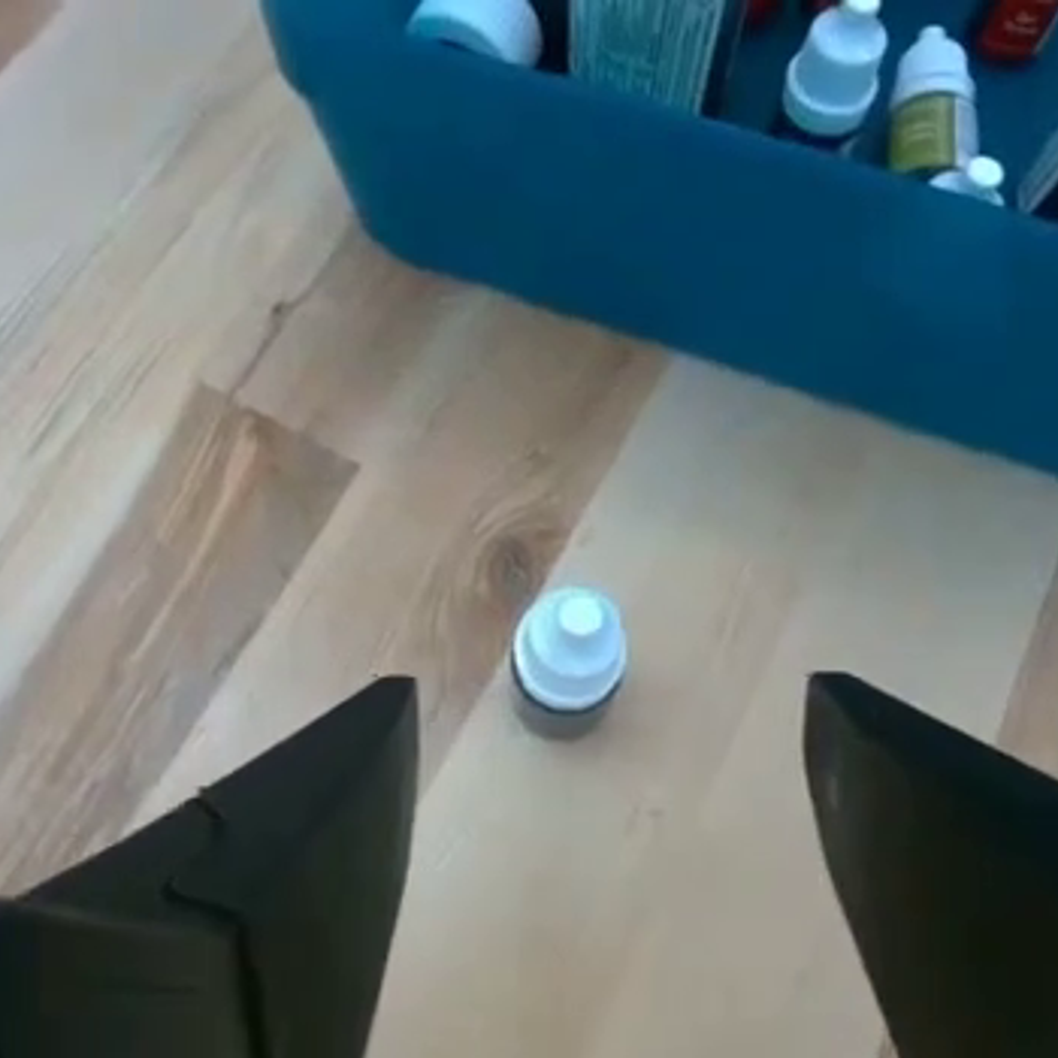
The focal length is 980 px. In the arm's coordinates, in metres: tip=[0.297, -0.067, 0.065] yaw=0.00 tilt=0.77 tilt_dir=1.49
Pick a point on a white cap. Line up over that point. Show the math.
White cap: at (569, 657)
Spot straight below the gripper: (556, 827)
Offset right in the picture ≈ -0.002 m
Offset up in the picture ≈ 0.017 m
Picture right, in the arm's axes = (cos(yaw), sin(yaw)) = (cos(0.00), sin(0.00)) = (1.000, 0.000)
Picture up, in the arm's axes = (-sin(yaw), cos(yaw)) = (0.000, 1.000)
Move = offset right × picture right + offset up × picture up = -0.002 × (1.000, 0.000) + 0.017 × (0.000, 1.000) = (-0.002, 0.017) m
New position = tip + move = (0.297, -0.067) + (-0.002, 0.017) = (0.295, -0.050) m
Distance to move = √((-0.002)² + 0.017²) = 0.017 m
Lined up before the move (within 0.02 m)? 0.017 < 0.02, so yes
